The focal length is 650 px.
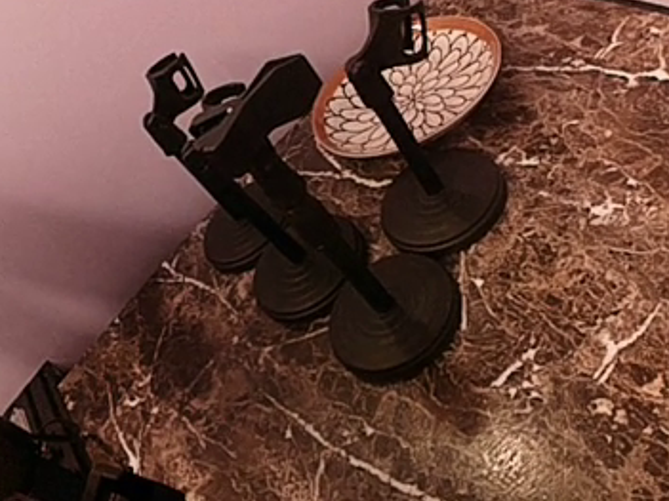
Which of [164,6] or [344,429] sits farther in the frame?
[164,6]

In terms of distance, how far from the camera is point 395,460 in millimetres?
435

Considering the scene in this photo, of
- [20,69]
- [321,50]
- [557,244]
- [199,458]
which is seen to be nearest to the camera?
[557,244]

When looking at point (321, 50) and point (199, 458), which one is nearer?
point (199, 458)

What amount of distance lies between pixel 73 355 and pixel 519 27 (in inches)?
25.36

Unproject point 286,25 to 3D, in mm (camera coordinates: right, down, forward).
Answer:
(-59, -272, 761)

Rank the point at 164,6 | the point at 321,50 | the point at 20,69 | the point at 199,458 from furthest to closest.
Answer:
1. the point at 321,50
2. the point at 164,6
3. the point at 20,69
4. the point at 199,458

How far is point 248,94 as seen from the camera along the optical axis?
35.7cm

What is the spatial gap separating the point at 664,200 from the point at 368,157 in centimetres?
27.5

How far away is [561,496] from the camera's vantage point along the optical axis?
0.361m

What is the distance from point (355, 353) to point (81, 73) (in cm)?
42.0

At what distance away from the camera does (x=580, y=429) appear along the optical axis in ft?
1.246

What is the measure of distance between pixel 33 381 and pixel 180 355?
24.9cm

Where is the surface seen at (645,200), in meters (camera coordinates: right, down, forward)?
(0.232, -0.041, 0.453)

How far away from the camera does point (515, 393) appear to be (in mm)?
419

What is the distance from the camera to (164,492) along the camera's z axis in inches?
10.01

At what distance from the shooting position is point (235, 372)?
1.855 ft

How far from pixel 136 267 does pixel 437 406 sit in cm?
45.9

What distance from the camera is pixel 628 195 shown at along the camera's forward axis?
1.526ft

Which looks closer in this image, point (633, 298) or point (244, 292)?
point (633, 298)

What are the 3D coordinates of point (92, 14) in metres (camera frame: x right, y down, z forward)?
(-0.254, -0.250, 0.627)

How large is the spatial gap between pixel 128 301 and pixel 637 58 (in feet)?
1.937

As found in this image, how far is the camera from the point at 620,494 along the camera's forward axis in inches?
13.44
